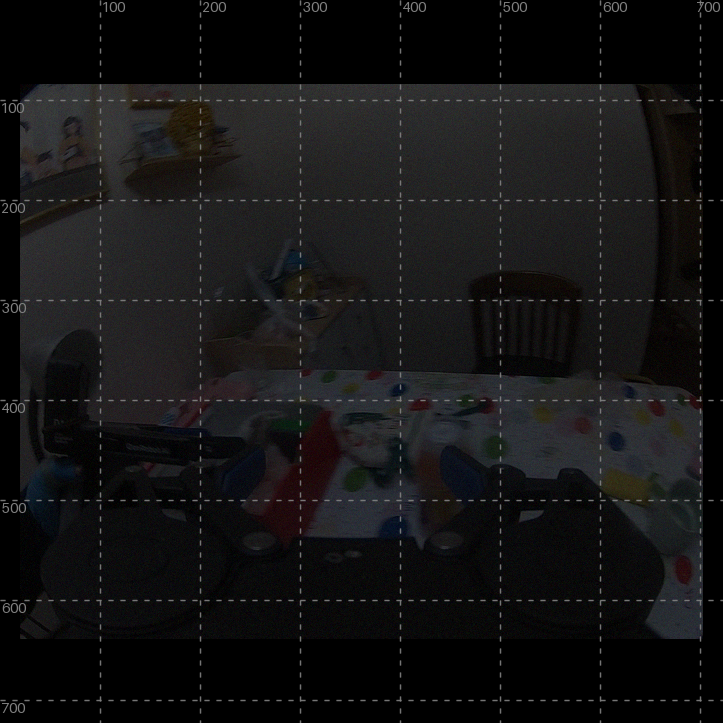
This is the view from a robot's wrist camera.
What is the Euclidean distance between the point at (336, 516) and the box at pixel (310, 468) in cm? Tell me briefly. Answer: 8.1 cm
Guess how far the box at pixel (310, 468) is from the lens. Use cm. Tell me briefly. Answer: Approximately 42.9 cm.
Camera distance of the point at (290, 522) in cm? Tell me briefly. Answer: It's 37.4 cm away.
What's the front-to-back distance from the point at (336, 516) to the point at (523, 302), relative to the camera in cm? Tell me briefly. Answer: The point at (523, 302) is farther by 64.9 cm.
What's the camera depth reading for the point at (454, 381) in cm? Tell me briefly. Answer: The depth is 62.7 cm.
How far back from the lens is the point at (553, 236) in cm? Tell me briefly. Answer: Depth: 89.8 cm.
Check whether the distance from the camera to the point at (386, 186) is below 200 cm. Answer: Yes.
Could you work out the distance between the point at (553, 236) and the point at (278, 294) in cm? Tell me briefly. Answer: 99.2 cm
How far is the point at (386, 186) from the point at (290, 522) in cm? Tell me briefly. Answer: They're about 110.6 cm apart.
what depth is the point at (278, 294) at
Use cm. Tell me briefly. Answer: 99.3 cm or so.
